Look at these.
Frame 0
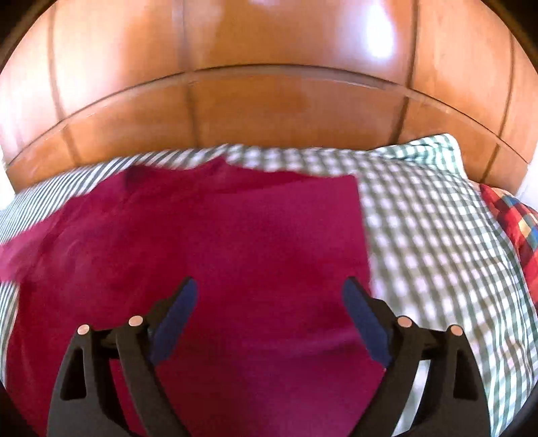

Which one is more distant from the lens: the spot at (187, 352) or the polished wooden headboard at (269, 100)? The polished wooden headboard at (269, 100).
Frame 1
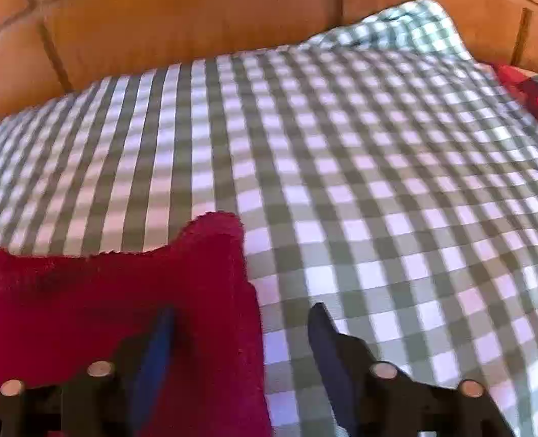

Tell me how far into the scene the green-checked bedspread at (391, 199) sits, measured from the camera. 0.208 m.
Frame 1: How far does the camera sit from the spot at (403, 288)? 0.166 m.
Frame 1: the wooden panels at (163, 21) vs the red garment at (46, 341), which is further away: The wooden panels.
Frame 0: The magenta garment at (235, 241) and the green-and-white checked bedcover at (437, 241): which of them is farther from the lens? The green-and-white checked bedcover.
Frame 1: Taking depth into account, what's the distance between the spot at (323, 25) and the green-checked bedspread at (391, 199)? 0.315 m.
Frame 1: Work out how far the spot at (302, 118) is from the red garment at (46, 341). 0.249 m.
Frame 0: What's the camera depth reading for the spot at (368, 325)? 0.076 m.
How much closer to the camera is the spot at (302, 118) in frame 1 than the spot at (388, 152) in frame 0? 0.090 m.
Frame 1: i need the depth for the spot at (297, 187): 0.215 m.
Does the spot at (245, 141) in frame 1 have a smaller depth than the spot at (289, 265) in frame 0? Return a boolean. False
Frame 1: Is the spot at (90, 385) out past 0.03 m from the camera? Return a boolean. True
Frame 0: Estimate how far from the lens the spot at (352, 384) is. 0.099 m.
